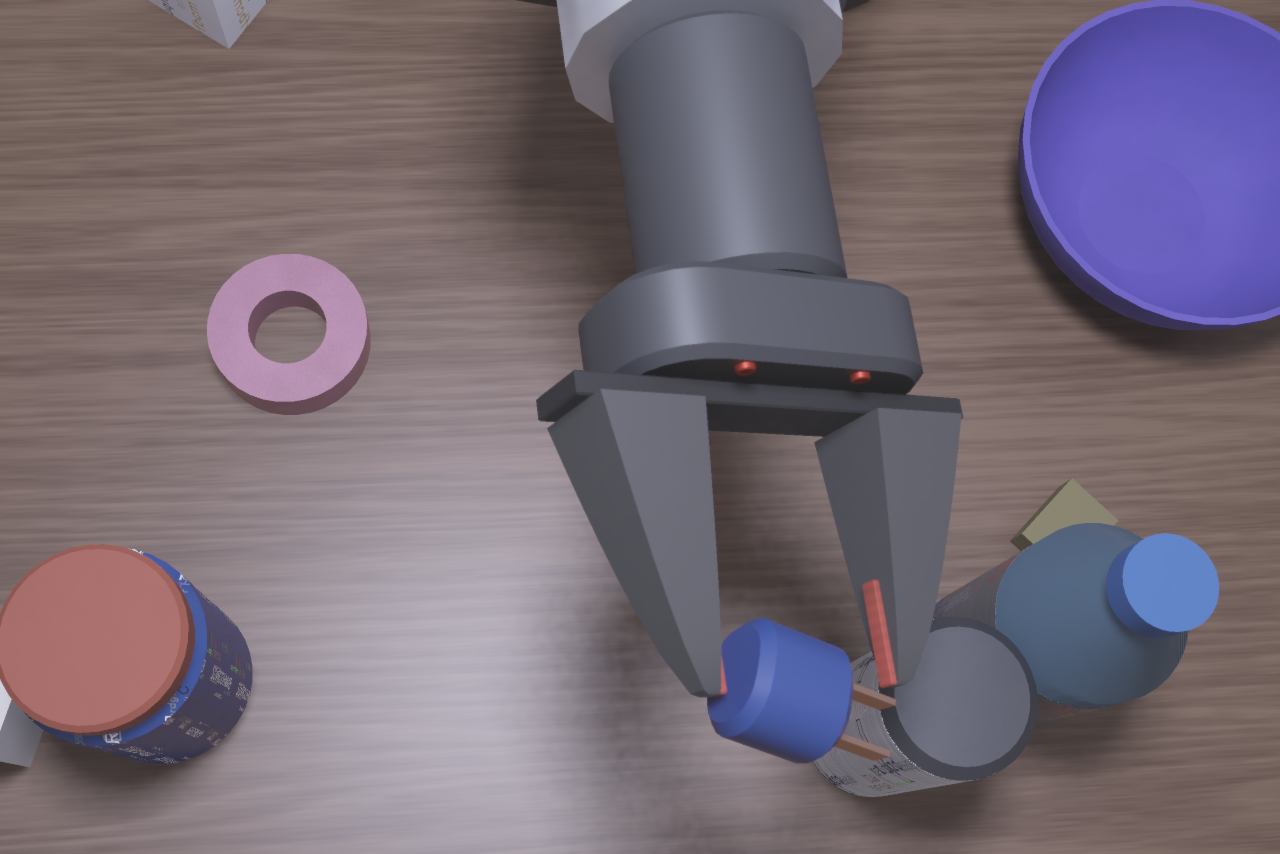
Comparing how far the bottle located at x=1094, y=612 and the bowl located at x=1161, y=163 are from the camera, the nearer is the bottle.
Comparing the plug located at x=789, y=694 and the surface at x=1145, y=224, the more distant object is the surface at x=1145, y=224.
The surface at x=695, y=760 lies at roughly 23.8 inches from the camera.
